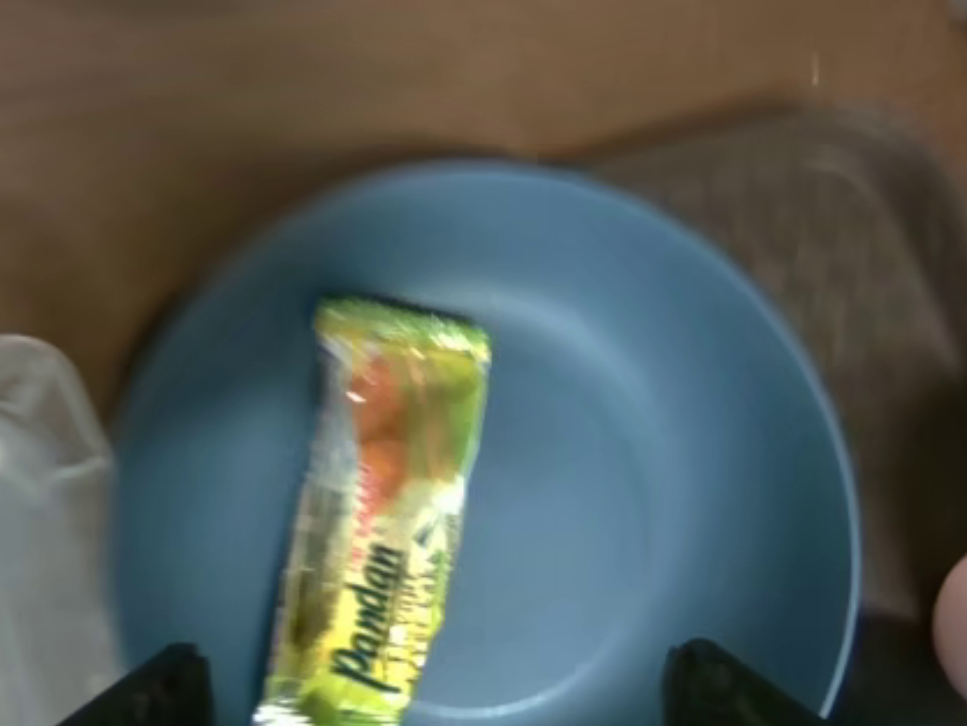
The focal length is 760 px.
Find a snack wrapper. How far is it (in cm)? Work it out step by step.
Pixel: (376, 530)
Edges: (296, 516), (457, 541)
Span in pixels = sqrt((457 - 296)^2 + (541 - 516)^2) = 163 px
Physical span ≈ 4.9 cm
Distance from the camera = focal length * physical span / span in pixels = 760 * 4.9 / 163 = 22.8 cm
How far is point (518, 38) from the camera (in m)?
0.274
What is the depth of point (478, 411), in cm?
23.1
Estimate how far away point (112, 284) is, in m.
0.246
